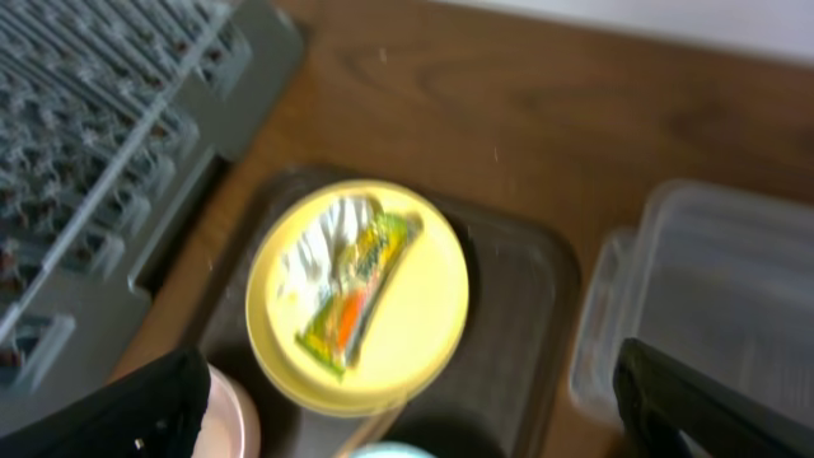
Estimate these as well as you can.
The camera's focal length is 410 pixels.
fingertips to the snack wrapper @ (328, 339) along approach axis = 20 cm
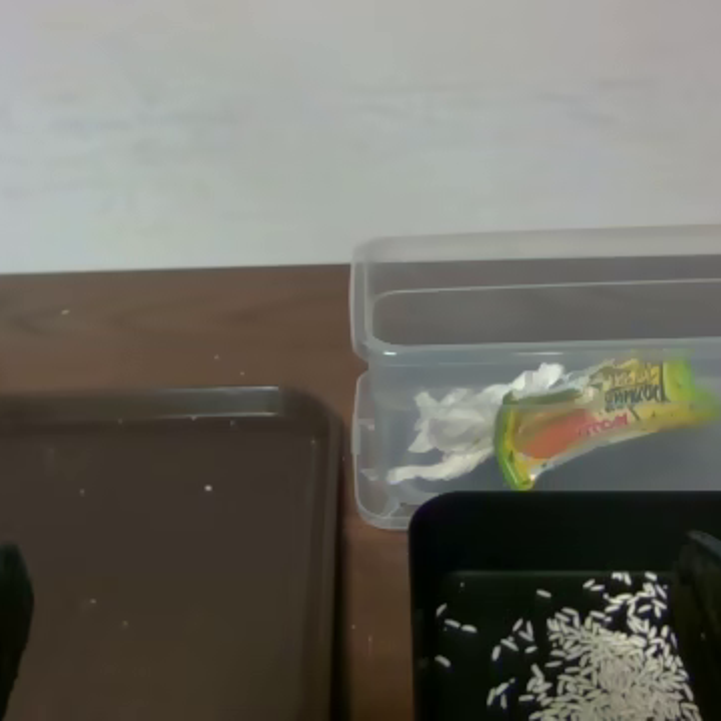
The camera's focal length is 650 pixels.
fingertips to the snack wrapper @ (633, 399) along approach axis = 20 cm
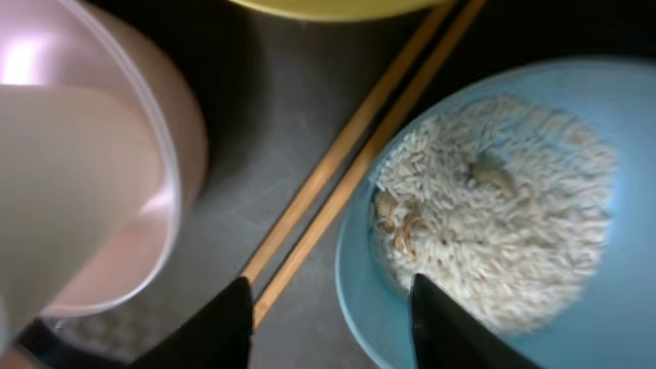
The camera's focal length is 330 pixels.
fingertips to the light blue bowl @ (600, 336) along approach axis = 3 cm
